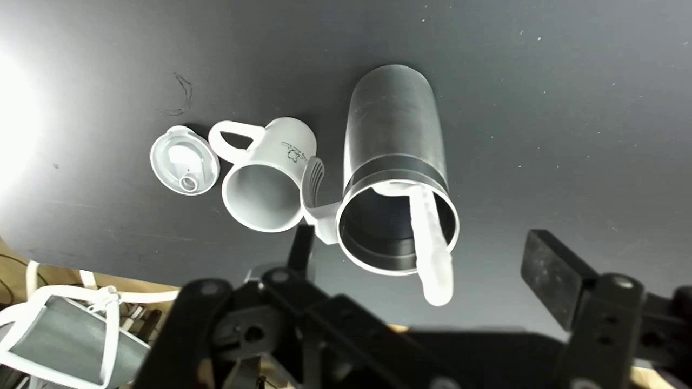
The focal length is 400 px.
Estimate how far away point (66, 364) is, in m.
1.173
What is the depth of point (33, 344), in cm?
113.8
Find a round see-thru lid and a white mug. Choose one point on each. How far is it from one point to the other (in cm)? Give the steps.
Round see-thru lid: pixel (184, 160), depth ≈ 50.8 cm
White mug: pixel (260, 187), depth ≈ 44.4 cm
Gap in the image plane ≈ 11.8 cm
Depth gap = 50.8 - 44.4 = 6.4 cm
Distance = sqrt(gap in the image plane^2 + depth gap^2) = sqrt(11.8^2 + 6.4^2) = 13.4 cm
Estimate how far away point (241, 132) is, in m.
0.442
